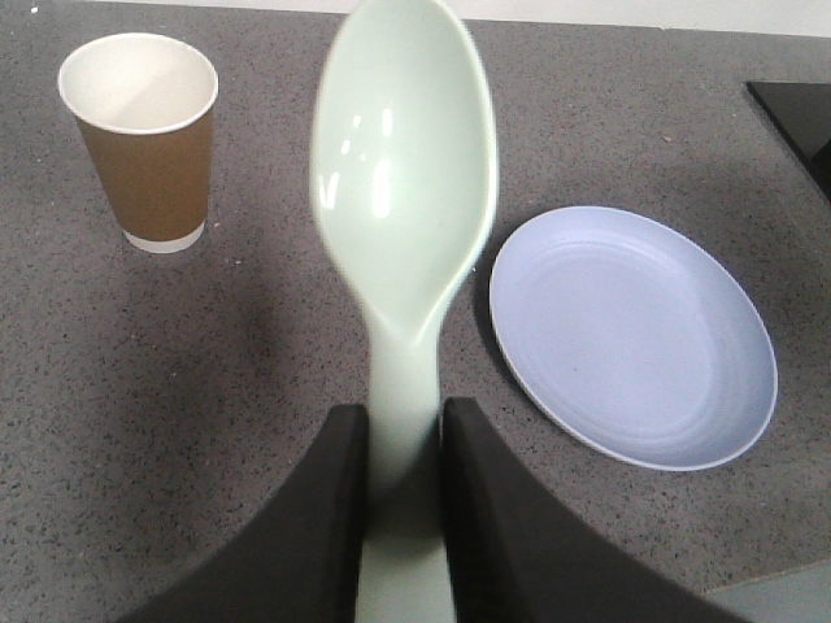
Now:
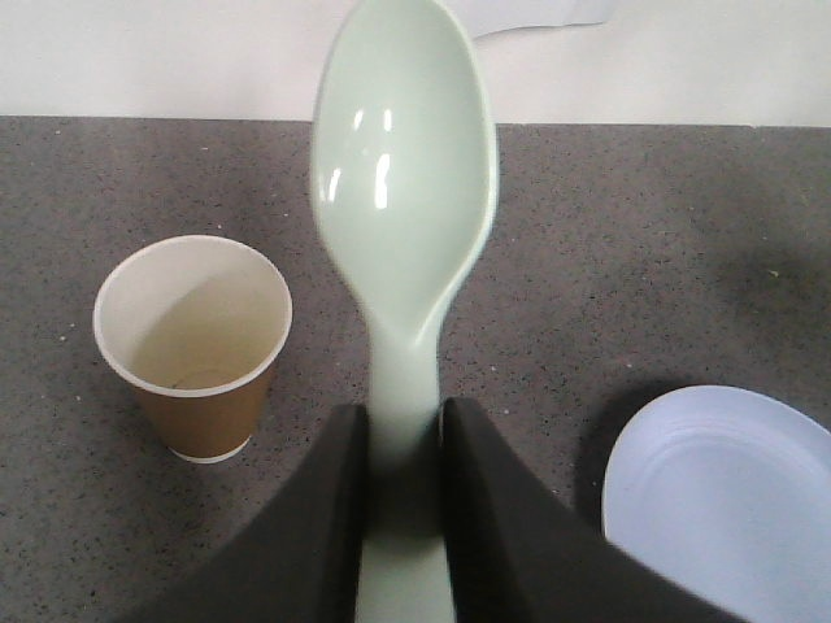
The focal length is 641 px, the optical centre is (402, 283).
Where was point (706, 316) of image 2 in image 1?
[603, 168]
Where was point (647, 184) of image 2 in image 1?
[560, 69]
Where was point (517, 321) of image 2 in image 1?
hidden
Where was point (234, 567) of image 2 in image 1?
on the gripper
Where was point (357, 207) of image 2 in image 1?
moved
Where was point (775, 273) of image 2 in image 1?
[669, 139]
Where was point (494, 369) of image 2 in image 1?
hidden
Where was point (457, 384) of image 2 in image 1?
hidden
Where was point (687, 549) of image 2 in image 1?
[564, 326]
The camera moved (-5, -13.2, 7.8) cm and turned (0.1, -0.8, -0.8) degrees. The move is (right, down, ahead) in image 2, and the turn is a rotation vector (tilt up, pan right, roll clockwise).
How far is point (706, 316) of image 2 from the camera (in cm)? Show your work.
Match in image 1: (603, 168)
Lens distortion: small
Corrected for the turn = (603, 168) rotated by (-0.1, 0.8, 0.8) degrees = (614, 172)
Parallax in y = 172 - 316 = -144 px
Pixels from centre = 172 - 283 = -111 px
Depth = (focal length * move down - pixels from centre * move ahead) / parallax = (641 * (-13.2) - (-111) * 7.8) / (-144) = (-8461.2 - (-865.8)) / (-144) = -7595.4 / (-144) = 52.7 cm
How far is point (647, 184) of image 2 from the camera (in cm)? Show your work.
Match in image 1: (560, 69)
Lens distortion: small
Corrected for the turn = (560, 69) rotated by (-0.1, 0.8, 0.8) degrees = (572, 72)
Parallax in y = 72 - 184 = -112 px
Pixels from centre = 72 - 283 = -211 px
Depth = (focal length * move down - pixels from centre * move ahead) / parallax = (641 * (-13.2) - (-211) * 7.8) / (-112) = (-8461.2 - (-1645.8)) / (-112) = -6815.4 / (-112) = 60.9 cm
